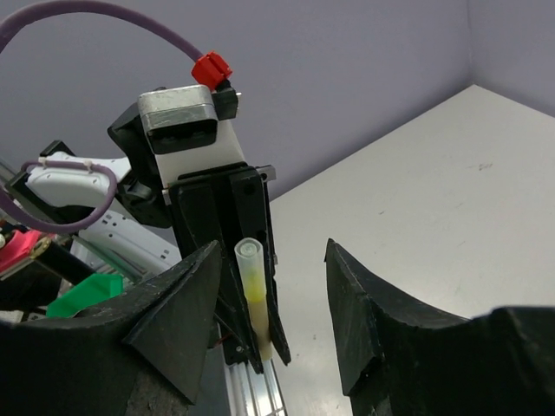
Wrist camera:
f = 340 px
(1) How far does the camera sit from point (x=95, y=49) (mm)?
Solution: About 612 mm
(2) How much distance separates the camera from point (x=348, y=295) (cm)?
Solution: About 9.4 cm
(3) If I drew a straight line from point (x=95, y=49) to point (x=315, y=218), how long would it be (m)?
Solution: About 0.542 m
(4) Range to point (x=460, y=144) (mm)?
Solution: About 734 mm
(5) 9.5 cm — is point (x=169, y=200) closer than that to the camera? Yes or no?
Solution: No
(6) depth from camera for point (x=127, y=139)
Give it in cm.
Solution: About 27.6 cm
